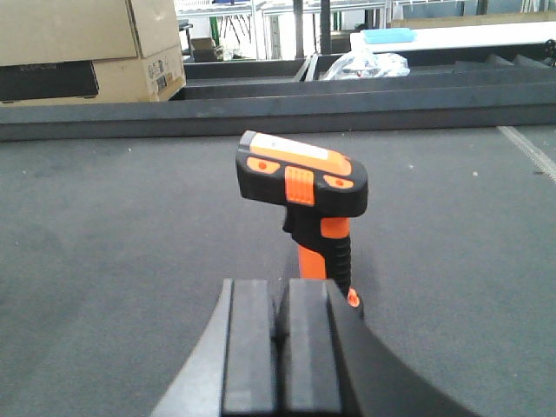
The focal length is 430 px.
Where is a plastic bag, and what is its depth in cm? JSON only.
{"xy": [356, 64], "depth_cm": 158.8}
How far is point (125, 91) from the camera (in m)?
0.958
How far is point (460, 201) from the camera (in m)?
0.608
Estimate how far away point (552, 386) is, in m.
0.340
